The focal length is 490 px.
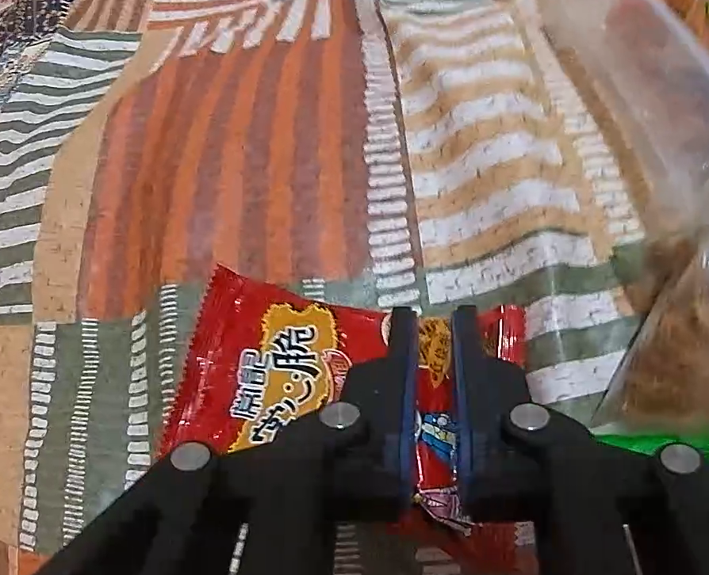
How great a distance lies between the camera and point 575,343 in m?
0.16

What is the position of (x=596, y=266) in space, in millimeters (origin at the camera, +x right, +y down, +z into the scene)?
(91, -6, 169)

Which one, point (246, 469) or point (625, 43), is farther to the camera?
point (625, 43)

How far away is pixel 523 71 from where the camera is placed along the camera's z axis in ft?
0.69

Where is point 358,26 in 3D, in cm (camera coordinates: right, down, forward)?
(-0.2, -16.3, 27.6)

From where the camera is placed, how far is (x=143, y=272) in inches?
8.99

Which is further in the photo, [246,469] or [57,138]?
[57,138]

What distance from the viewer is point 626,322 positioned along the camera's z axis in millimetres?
156

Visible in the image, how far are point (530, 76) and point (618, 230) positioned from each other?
9.1cm

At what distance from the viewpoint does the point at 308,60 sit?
261mm

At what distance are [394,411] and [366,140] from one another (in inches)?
6.55

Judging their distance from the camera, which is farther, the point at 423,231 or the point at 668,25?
the point at 423,231

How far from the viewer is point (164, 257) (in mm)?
204

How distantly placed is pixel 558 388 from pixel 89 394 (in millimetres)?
205

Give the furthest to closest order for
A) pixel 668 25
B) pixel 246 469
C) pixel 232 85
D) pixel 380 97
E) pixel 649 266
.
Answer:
pixel 232 85, pixel 380 97, pixel 649 266, pixel 668 25, pixel 246 469

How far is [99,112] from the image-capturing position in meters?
0.28

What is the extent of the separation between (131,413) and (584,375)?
188mm

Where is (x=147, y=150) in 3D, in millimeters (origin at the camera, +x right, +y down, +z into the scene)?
(-121, -72, 255)

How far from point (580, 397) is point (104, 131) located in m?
0.29

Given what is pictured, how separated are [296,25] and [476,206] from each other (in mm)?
206

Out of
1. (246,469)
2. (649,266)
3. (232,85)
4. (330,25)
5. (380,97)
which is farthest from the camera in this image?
(330,25)

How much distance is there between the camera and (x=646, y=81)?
0.15m

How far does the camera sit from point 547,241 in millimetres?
168
